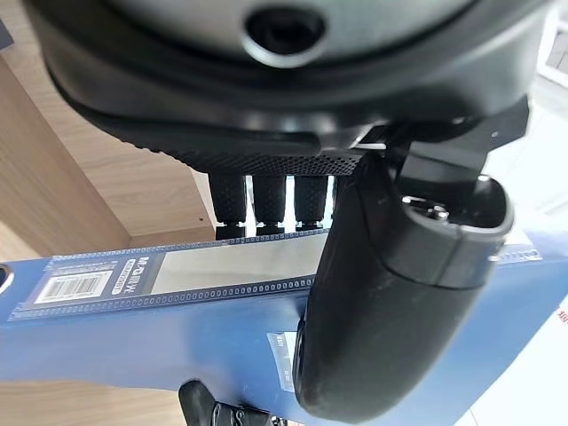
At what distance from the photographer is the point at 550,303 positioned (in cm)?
10.6

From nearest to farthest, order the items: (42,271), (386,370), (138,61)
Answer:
1. (138,61)
2. (386,370)
3. (42,271)

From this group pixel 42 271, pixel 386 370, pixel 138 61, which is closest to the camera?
pixel 138 61

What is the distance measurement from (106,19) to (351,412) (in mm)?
110

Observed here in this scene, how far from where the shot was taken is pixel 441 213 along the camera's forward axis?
60 mm

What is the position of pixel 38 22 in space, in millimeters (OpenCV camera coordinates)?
(-44, -35, 44)

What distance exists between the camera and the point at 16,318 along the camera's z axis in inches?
4.55

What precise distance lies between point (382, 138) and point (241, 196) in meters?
0.079

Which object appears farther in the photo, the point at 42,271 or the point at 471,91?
the point at 42,271

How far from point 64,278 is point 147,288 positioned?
0.045 meters

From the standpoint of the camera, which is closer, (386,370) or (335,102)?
(335,102)

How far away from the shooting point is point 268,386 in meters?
0.131

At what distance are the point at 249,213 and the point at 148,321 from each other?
6.5cm

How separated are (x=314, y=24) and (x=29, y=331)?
0.522ft

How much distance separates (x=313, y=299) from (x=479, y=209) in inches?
1.93

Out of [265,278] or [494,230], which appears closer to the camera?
[494,230]

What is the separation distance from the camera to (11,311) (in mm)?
118

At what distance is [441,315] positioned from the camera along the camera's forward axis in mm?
59

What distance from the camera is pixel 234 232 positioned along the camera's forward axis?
13.8cm

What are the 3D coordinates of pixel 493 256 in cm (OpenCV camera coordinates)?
(4.1, 0.7, 5.6)

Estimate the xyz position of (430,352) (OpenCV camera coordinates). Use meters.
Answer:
(0.033, 0.031, 0.066)

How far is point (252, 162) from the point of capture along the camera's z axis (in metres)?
0.094

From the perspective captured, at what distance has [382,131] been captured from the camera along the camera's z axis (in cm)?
6.1
